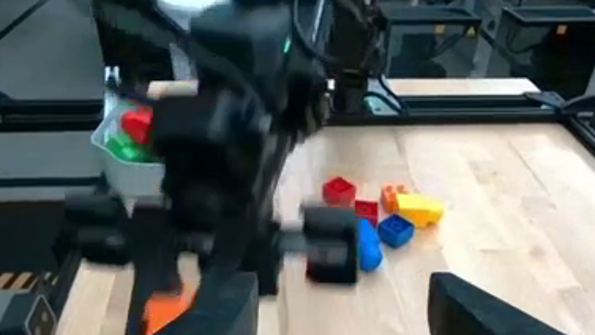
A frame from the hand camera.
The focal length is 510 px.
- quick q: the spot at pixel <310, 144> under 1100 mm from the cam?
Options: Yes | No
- Yes
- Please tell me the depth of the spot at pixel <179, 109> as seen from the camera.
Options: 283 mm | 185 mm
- 283 mm
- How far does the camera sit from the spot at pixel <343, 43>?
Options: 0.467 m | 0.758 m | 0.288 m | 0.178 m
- 0.758 m
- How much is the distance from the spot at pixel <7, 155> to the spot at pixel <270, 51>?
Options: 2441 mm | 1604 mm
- 2441 mm
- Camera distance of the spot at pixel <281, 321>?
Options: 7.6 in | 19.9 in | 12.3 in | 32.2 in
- 19.9 in
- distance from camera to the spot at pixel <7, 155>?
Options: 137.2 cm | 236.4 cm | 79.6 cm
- 236.4 cm
